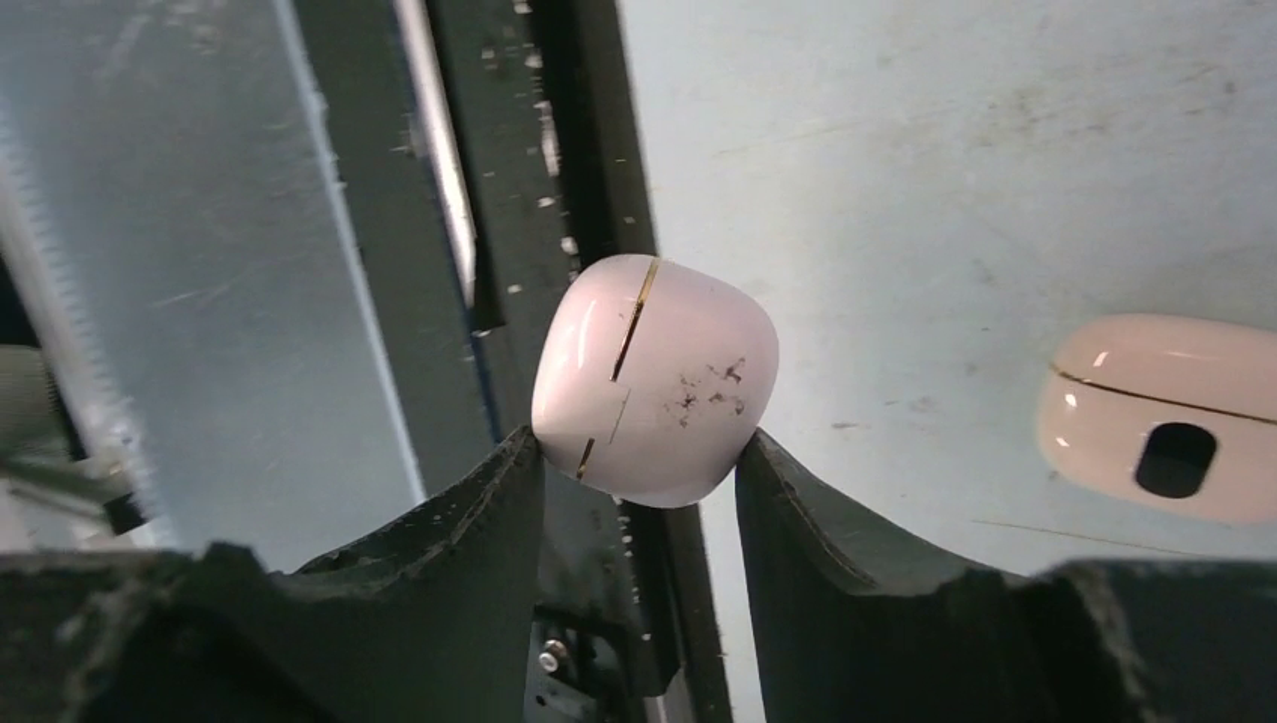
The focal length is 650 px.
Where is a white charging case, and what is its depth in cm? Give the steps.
Position in the image: (1158, 398)
Opposite edges: (1153, 507), (1172, 316)
Span in pixels = √((1172 − 1153)² + (507 − 316)²) = 192 px
True span ≈ 4.4 cm
Distance = focal length × true span ÷ span in pixels = 650 × 4.4 ÷ 192 = 14.9 cm
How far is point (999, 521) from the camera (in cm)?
18.9
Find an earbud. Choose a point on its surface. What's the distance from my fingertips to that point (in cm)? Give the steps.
Where the fingertips would meet: at (640, 440), depth ≈ 14.9 cm
Earbud: at (663, 347), depth ≈ 11.9 cm
Ahead = object depth − fingertip depth = 11.9 − 14.9 = -3.0 cm
Right of the fingertips ≈ 0.4 cm
Down from the fingertips ≈ -2.1 cm
Distance = √(ahead² + right² + down²) = √((-3.0)² + 0.4² + (-2.1)²) = 3.7 cm
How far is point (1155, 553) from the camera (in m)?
0.170
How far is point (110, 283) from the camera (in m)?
0.442
